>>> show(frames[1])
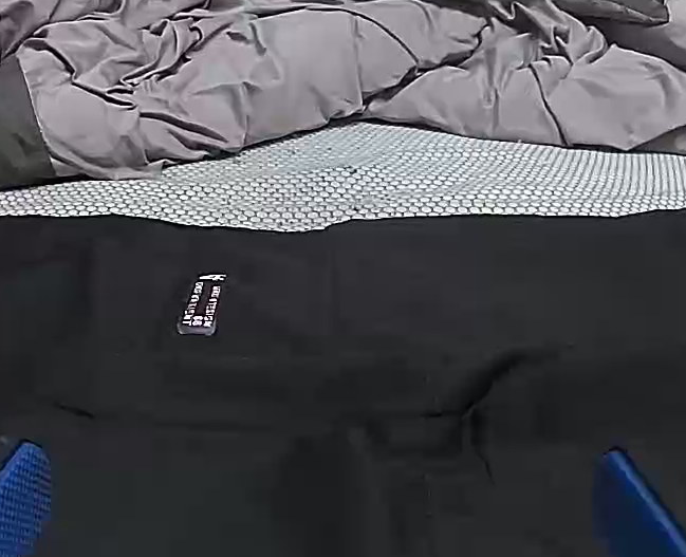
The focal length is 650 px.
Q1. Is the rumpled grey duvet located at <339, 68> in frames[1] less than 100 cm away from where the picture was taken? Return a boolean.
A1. True

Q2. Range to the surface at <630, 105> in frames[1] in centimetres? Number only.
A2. 77.3

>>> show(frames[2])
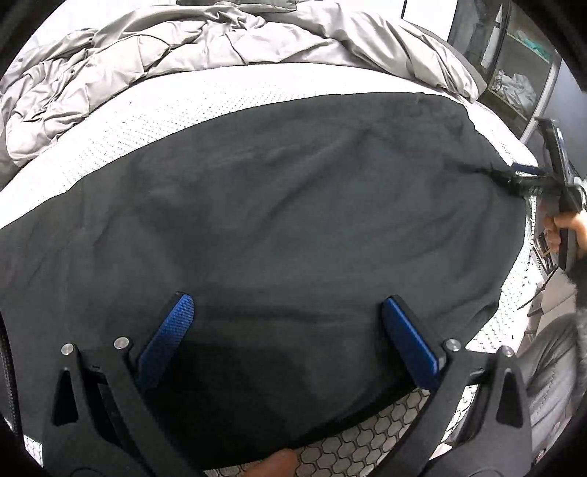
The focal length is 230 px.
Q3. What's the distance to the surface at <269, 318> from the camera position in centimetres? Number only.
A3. 12.0

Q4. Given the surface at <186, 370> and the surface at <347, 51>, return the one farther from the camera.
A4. surface at <347, 51>

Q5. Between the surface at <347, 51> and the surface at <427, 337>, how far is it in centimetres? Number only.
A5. 66.5

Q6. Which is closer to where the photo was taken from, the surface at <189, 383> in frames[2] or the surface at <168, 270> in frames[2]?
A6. surface at <189, 383> in frames[2]

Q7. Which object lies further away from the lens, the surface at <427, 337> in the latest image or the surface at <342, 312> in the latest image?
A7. surface at <342, 312> in the latest image

